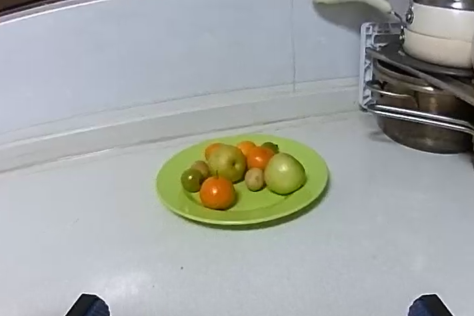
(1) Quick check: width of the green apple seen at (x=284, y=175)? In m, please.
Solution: 0.049
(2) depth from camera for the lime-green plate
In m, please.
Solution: 0.487
